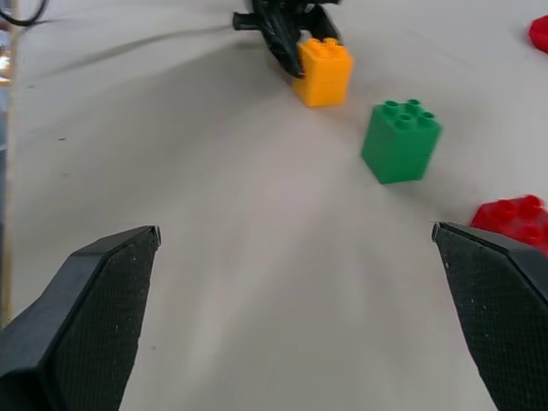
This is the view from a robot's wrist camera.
Tell me if the cubes is wider than 4 inches. Reply YES or NO. Answer: NO
Range to the cubes? Give it in inches. Answer: 8.8 inches
